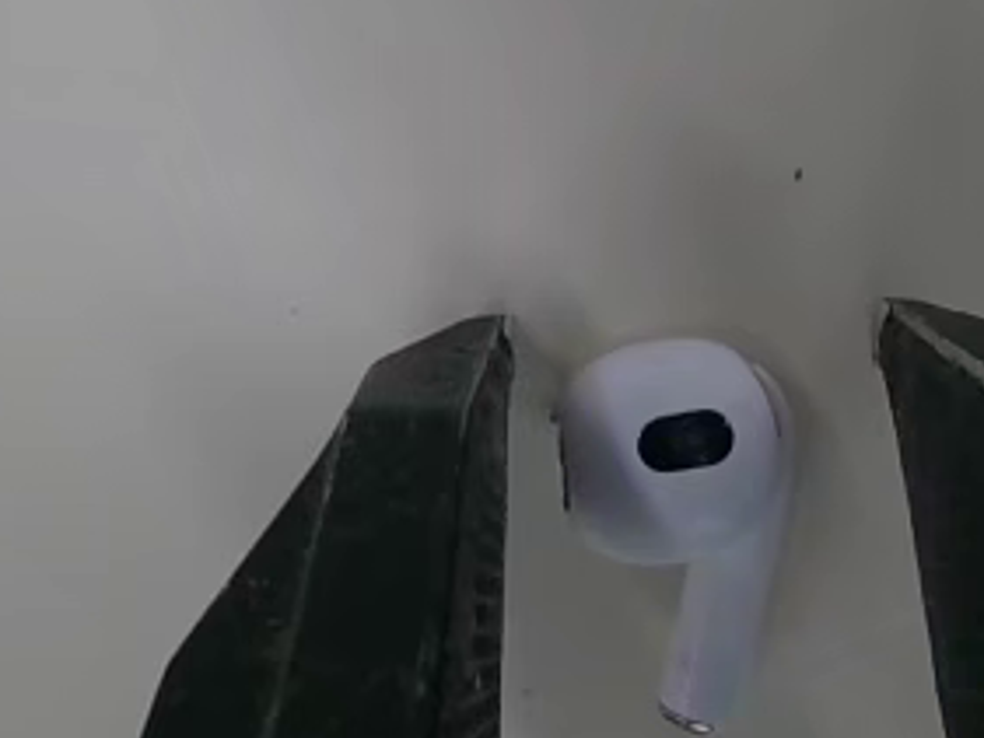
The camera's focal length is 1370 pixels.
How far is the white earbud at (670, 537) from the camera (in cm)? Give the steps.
Physical span ≈ 1.4 cm
Endpoints: (590, 545), (782, 528)
Span in pixels = √((782 - 590)² + (545 - 528)²) = 193 px
Distance = focal length × physical span / span in pixels = 1370 × 1.4 / 193 = 9.9 cm
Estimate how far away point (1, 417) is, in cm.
10.6
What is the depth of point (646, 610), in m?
0.10
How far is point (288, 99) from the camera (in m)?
0.10
